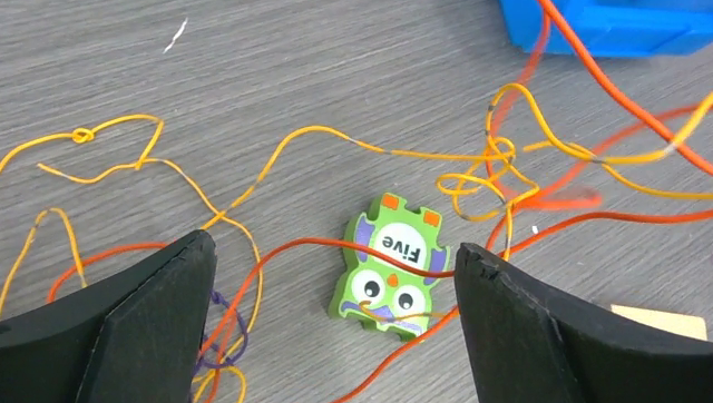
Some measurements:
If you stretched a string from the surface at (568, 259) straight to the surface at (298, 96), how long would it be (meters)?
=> I'd say 0.196 meters.
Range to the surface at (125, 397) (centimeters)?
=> Maybe 8.8 centimeters.
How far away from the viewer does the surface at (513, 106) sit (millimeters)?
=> Close to 323 millimeters.
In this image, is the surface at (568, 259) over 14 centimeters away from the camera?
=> Yes
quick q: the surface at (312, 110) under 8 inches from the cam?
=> No
